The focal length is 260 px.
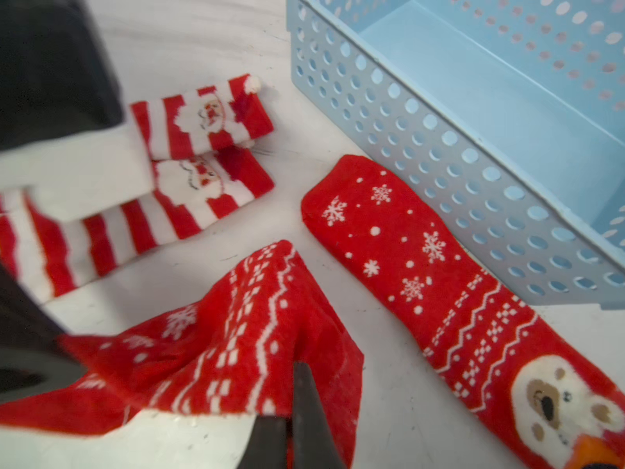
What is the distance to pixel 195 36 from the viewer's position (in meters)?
0.269

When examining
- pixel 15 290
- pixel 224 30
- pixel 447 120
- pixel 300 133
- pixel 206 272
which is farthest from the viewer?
pixel 224 30

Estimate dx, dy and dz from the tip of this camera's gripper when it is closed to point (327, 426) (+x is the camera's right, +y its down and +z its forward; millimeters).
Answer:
(13, -3, -27)

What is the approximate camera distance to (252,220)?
0.211 metres

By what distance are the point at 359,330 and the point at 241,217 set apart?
0.120 m

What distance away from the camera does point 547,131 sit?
0.274m

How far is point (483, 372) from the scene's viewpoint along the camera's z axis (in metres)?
0.186

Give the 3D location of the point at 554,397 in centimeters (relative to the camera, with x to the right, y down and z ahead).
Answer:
(15.5, 9.8, 18.9)

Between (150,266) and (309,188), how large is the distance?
0.138m

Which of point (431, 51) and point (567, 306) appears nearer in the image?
point (567, 306)

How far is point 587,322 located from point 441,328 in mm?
122

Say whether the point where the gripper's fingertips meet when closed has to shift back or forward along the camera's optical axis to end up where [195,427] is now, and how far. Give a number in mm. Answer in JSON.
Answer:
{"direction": "forward", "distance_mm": 63}

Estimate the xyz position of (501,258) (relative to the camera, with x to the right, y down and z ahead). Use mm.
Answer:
(135, 16, 206)

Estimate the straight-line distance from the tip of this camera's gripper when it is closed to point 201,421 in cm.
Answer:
10.7

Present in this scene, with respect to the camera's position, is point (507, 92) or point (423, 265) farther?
point (507, 92)

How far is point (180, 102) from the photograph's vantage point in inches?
9.13

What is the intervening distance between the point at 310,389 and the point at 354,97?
0.628 feet

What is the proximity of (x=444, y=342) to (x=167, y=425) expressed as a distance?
185 millimetres

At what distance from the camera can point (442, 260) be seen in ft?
0.686

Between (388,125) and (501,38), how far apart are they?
7.68 inches

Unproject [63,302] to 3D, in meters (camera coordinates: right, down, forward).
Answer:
(-0.176, 0.045, 0.169)

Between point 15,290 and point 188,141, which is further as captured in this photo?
point 188,141

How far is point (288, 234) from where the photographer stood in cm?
21.2

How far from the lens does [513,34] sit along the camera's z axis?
0.906 feet

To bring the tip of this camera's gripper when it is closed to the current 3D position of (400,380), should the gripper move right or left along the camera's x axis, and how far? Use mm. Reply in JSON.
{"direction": "right", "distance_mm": 68}

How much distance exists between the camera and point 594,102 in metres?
0.271

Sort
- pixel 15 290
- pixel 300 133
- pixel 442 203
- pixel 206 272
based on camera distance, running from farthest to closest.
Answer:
pixel 300 133 → pixel 442 203 → pixel 206 272 → pixel 15 290
